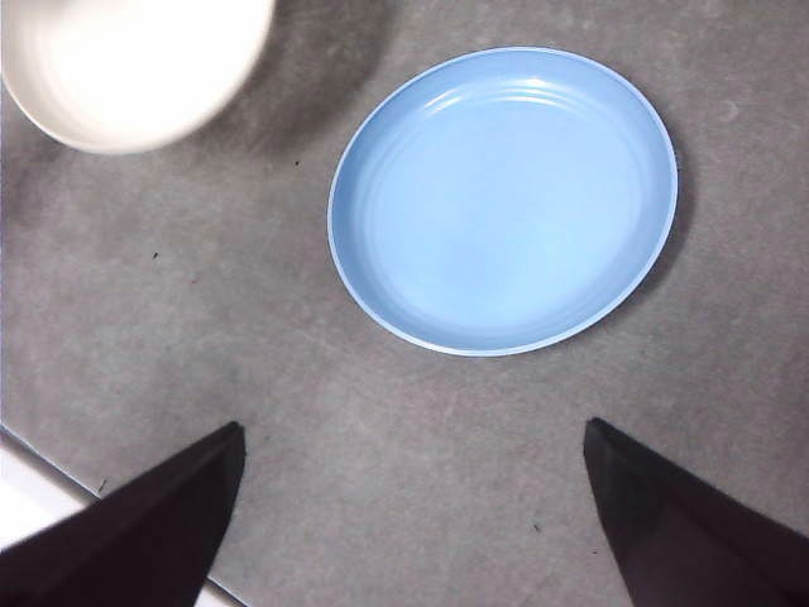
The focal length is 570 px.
Determine the axial distance between the fingertips and the blue plate at pixel (503, 199). No need to be exact. Answer: The blue plate at pixel (503, 199): 0.24 metres.
Along the approach axis only, how far from the fingertips to the white plate at pixel (116, 76)? No need to be exact. Answer: Looks like 0.33 metres.
Should you shift left or right to be lined up with the blue plate at pixel (503, 199)? Answer: Hmm, right.
